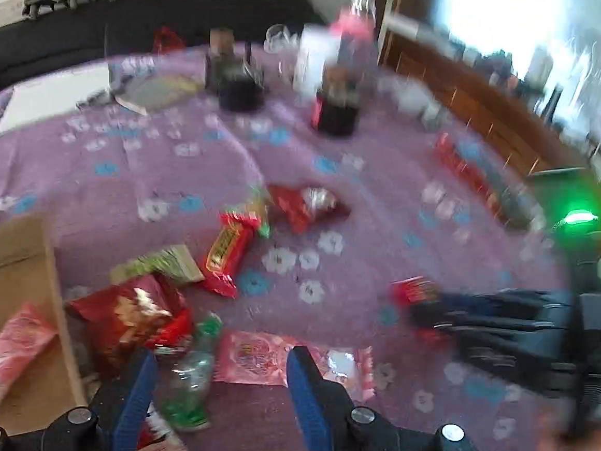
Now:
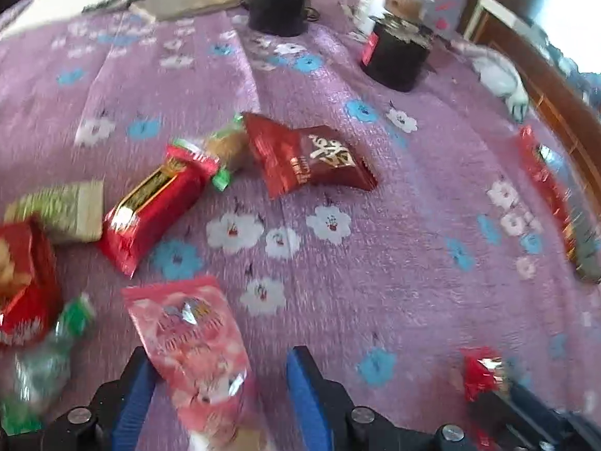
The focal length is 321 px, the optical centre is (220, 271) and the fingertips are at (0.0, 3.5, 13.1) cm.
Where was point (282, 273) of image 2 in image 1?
[316, 277]
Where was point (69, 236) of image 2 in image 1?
[182, 280]
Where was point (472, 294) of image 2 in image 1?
[429, 263]
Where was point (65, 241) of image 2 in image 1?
[177, 285]
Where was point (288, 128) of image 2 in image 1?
[292, 189]
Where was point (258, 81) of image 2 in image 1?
[254, 157]
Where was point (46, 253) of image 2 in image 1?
[175, 292]
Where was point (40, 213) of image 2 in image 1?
[156, 268]
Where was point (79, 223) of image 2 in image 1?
[185, 271]
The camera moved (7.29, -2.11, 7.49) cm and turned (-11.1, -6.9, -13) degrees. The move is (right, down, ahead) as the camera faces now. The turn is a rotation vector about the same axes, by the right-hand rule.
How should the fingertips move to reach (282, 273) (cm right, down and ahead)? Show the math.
Match in image 1: (316, 277)
Lens distortion: small
Without the rotation = (316, 277) rotated by (11.1, 6.9, 13) degrees = (364, 241)
Disparity in x = 364 - 282 = 82 px
Pixels from centre = 364 - 220 = 144 px
Depth = (focal length × move right - pixels from centre × move ahead) / disparity = (321 × 7.29 - 144 × 7.49) / 82 = (2340.09 - 1078.56) / 82 = 1261.53 / 82 = 15.4 cm
Right of the camera = (x - centre x) × depth / focal length = (282 - 220) × 15.4 / 321 = 3.0 cm
Down from the camera = (y - centre y) × depth / focal length = (273 - 271) × 15.4 / 321 = 0.1 cm
From the fingertips = (right, down, depth) - fingertips = (3.0, 0.1, 15.4) - (0.0, 3.5, 13.1) = (3.0, -3.4, 2.3) cm
Would the fingertips close on that exact spot? no
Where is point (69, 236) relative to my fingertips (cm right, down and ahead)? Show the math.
Match in image 1: (182, 280)
Lens distortion: too large to triangulate
Estimated depth ≈ 13.6 cm
Right of the camera ≈ -7.0 cm
Down from the camera ≈ -1.6 cm
From the fingertips = (right, down, depth) - fingertips = (-7.0, -1.6, 13.6) - (0.0, 3.5, 13.1) = (-7.0, -5.1, 0.5) cm
Would the fingertips close on that exact spot? no
